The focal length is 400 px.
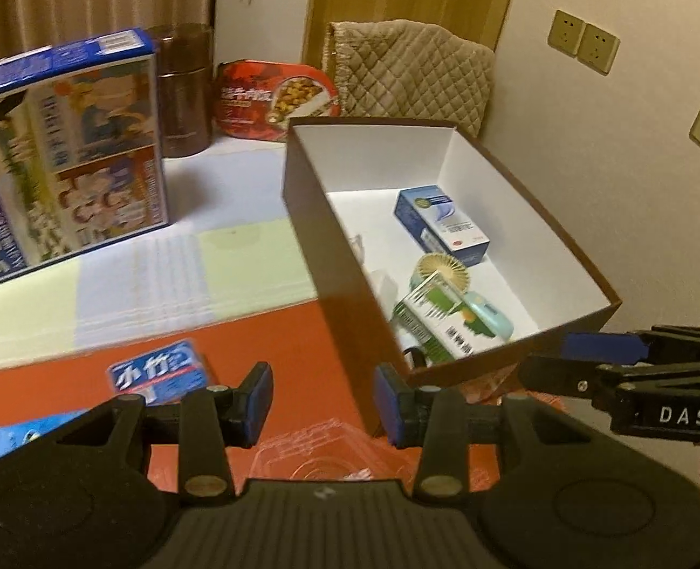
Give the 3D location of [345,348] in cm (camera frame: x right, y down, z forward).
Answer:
(-0.4, 5.6, 35.5)

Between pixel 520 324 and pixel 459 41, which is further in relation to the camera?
pixel 459 41

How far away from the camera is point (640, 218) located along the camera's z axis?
64.9 cm

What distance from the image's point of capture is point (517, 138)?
0.867 meters

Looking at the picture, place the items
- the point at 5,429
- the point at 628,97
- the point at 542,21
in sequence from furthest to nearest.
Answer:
the point at 542,21
the point at 628,97
the point at 5,429

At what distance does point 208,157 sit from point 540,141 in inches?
28.23

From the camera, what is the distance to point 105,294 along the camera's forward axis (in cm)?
36.5

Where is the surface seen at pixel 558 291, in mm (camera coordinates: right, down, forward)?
(228, 9, 398)

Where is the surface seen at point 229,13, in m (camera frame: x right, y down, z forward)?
(-0.349, -0.811, 0.967)

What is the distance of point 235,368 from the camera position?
1.135ft

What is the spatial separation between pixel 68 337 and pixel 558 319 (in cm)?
51.3

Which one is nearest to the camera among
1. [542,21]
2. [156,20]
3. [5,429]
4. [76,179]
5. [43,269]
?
[5,429]

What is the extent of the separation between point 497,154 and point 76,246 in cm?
92.9

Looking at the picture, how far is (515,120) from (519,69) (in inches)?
4.97

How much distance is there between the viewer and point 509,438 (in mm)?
79

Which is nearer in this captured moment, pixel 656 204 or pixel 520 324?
pixel 520 324

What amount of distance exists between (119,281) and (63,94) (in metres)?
0.204

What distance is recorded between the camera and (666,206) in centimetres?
58.9

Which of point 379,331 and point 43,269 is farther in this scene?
point 43,269

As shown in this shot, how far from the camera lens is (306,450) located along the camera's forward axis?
0.307 m

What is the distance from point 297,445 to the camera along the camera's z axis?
12.13 inches

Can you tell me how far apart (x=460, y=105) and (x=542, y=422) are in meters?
0.865

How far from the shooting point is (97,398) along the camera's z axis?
293 mm
